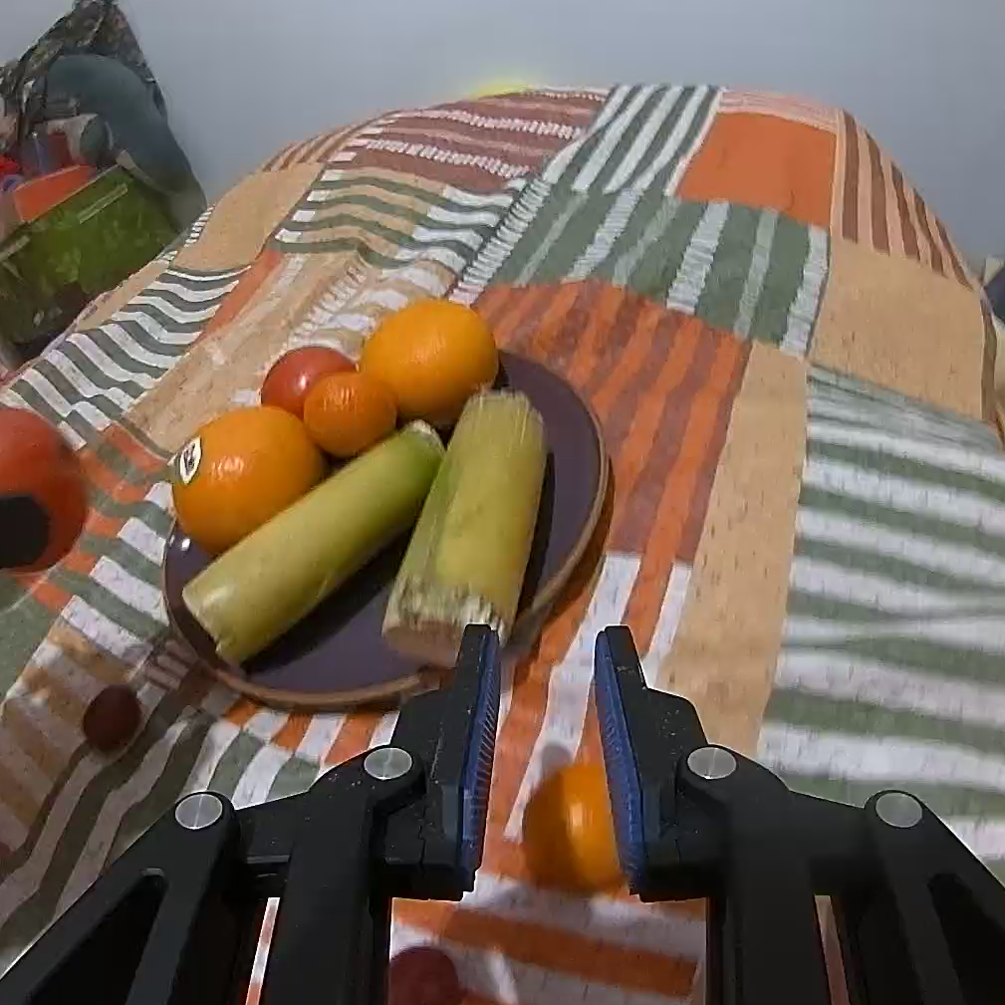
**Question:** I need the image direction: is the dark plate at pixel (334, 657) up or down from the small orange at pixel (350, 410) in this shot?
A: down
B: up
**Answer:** A

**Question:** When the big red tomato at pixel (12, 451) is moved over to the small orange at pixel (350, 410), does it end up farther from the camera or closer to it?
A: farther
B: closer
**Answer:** A

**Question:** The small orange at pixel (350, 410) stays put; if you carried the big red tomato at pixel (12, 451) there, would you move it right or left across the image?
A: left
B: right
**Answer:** B

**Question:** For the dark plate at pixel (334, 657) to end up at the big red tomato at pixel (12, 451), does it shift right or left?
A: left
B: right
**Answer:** A

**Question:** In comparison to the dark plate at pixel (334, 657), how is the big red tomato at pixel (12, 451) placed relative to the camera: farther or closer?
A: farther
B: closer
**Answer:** B

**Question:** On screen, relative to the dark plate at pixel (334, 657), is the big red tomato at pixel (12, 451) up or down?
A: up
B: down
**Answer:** A

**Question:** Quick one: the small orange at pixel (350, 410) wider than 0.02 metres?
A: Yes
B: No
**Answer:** A

